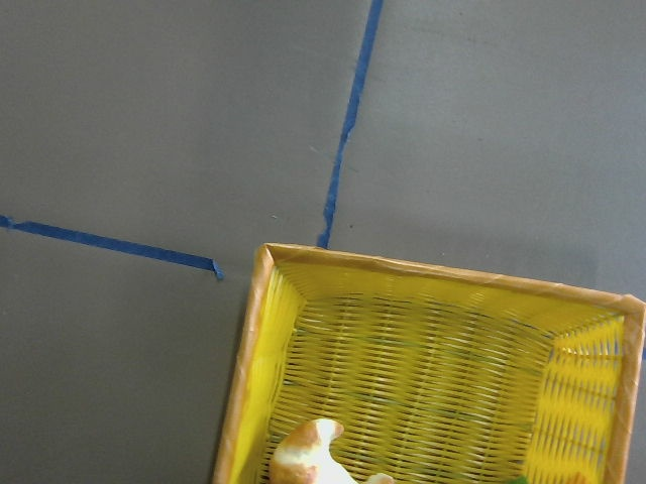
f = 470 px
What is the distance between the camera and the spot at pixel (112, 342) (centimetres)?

40.0 centimetres.

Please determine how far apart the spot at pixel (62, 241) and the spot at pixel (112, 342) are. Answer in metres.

0.099 metres.

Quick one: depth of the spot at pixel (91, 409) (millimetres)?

396 millimetres.

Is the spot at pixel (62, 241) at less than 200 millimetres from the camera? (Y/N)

N.

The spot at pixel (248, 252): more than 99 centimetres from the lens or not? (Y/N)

N.

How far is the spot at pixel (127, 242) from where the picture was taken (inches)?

16.0 inches.

